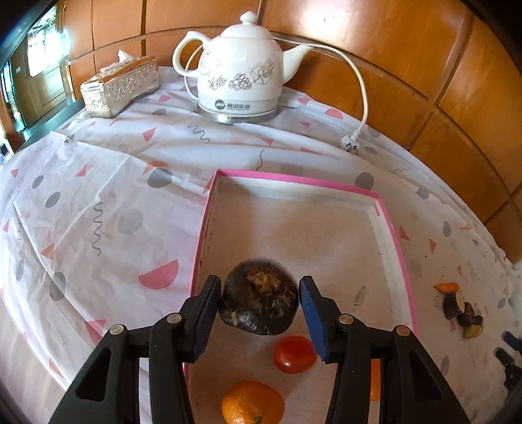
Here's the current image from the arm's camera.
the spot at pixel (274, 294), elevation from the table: 6.1 cm.
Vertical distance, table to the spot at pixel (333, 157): 2.2 cm.
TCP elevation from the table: 3.4 cm.
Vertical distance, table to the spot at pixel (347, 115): 3.0 cm.
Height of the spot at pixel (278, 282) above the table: 6.1 cm.
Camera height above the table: 16.2 cm.
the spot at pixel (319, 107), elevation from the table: 2.4 cm.
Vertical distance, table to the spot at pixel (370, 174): 2.0 cm.
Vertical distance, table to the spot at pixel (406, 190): 1.6 cm.
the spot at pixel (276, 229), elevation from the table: 0.0 cm.
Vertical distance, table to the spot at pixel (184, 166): 0.0 cm.
